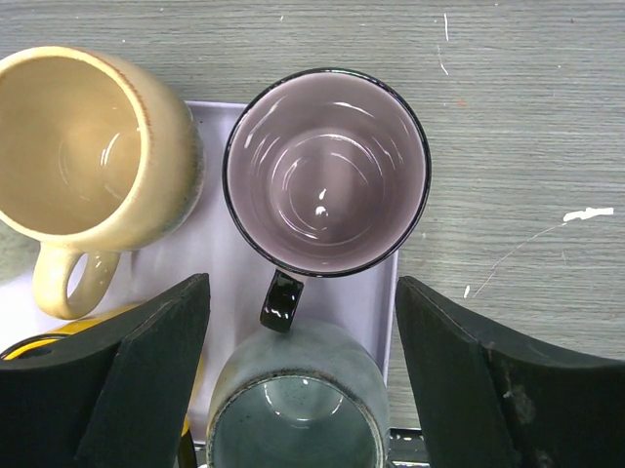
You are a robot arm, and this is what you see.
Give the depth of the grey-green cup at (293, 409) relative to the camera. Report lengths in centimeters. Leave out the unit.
24.9
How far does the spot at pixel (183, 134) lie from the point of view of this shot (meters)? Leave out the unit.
0.187
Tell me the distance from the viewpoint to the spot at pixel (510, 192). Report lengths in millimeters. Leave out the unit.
245
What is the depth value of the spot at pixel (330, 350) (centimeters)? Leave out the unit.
18.6
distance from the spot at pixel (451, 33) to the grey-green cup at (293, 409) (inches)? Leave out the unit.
10.4
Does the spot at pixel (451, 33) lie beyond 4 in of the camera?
Yes
